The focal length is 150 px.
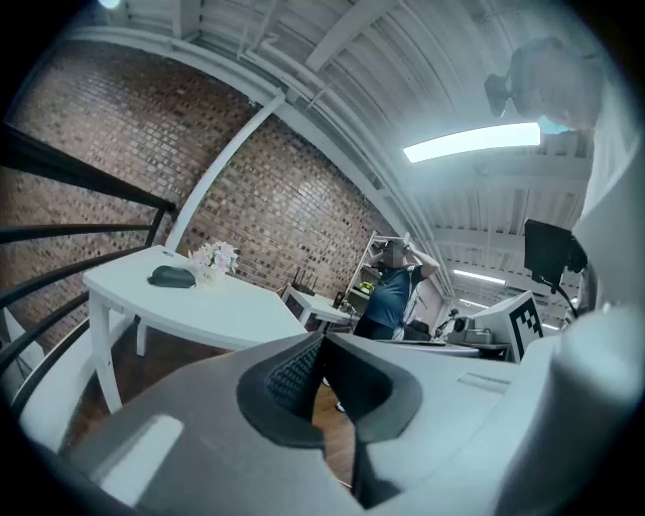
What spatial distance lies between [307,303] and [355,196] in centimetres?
160.3

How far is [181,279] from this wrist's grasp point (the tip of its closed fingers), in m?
0.566

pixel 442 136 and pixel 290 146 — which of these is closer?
pixel 442 136

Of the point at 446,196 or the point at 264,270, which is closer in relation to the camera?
the point at 264,270

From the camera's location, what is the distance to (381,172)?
1.791 meters

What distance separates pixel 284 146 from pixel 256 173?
46.3cm

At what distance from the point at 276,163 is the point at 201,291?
4.841ft

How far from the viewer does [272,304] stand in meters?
0.779

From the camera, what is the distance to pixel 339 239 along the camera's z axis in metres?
2.009

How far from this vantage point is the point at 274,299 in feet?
2.894

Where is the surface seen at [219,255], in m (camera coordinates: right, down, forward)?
(-0.417, -0.007, 0.546)

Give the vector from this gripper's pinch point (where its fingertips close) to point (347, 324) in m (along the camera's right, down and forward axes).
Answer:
(0.253, 0.652, 1.408)

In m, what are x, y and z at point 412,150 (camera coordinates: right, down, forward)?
(0.826, -0.980, 1.104)

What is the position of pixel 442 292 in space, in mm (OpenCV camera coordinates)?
(4112, 1214, 4333)

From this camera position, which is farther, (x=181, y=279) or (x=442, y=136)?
(x=442, y=136)

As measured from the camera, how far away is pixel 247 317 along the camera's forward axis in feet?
1.660

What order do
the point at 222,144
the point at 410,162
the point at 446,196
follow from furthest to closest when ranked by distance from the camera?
the point at 446,196 → the point at 410,162 → the point at 222,144

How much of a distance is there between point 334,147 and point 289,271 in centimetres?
168.0

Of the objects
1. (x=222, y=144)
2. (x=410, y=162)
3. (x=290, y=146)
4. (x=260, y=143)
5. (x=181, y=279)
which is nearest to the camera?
(x=181, y=279)

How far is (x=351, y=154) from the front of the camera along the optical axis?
202.1 cm

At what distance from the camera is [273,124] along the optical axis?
1318 millimetres

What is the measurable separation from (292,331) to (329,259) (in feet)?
4.686

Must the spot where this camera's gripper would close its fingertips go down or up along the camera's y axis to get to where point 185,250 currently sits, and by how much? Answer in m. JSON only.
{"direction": "up", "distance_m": 0.116}

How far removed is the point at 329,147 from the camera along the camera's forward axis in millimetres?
1691

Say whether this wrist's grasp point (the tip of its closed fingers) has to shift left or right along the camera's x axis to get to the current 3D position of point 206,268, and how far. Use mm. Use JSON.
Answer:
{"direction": "left", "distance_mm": 510}

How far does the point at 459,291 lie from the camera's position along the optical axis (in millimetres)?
4052

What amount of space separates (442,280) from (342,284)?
3.851 meters
